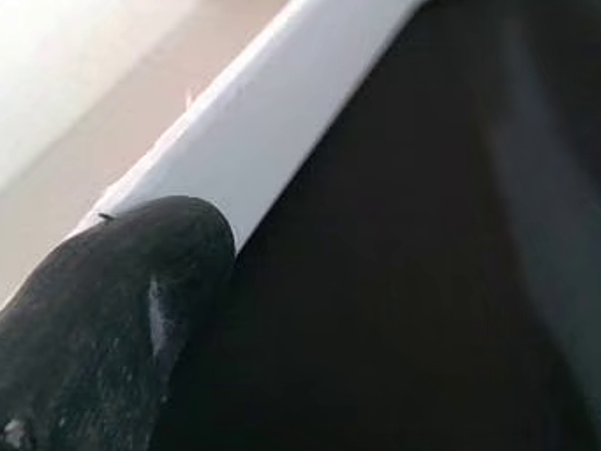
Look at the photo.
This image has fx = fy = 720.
If you stretched a string from pixel (534, 36) straight to pixel (466, 406), how long would it be? Roughly is fine.
=> 0.10 meters
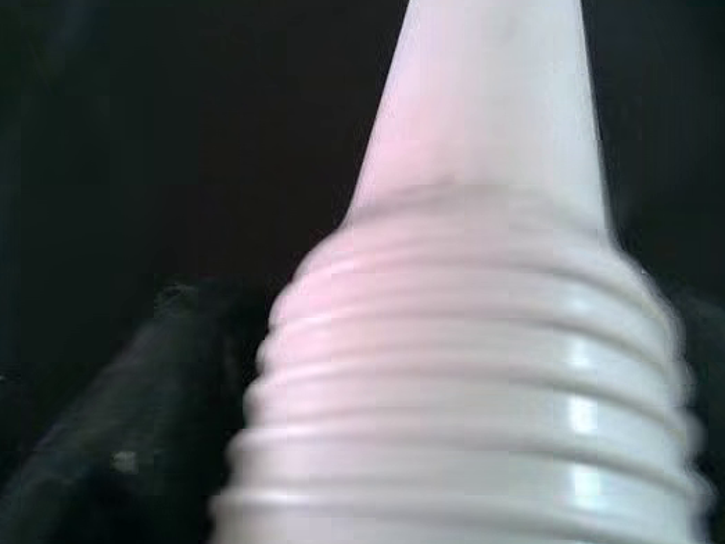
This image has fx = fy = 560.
If you stretched a string from pixel (180, 368) straight to pixel (537, 3), how long would it be? Roughly is fine.
=> 0.07 meters
